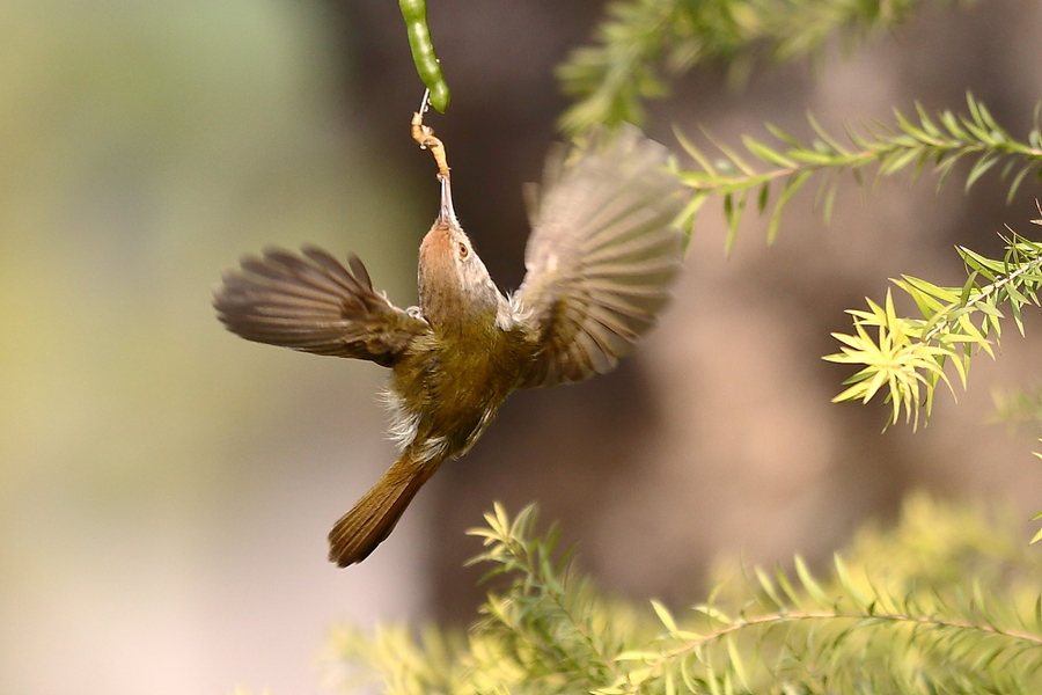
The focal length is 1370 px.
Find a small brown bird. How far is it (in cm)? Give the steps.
Location: (470, 315)
Endpoints: (248, 339), (682, 204)
Size in pixels = sqrt((682 - 248)^2 + (339 - 204)^2) = 455 px
Real size ≈ 14.0 cm
Distance = focal length * real size / size in pixels = 1370 * 14.0 / 455 = 42.2 cm
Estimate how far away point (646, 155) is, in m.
0.391
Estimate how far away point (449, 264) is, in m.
0.401
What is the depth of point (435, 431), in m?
0.425
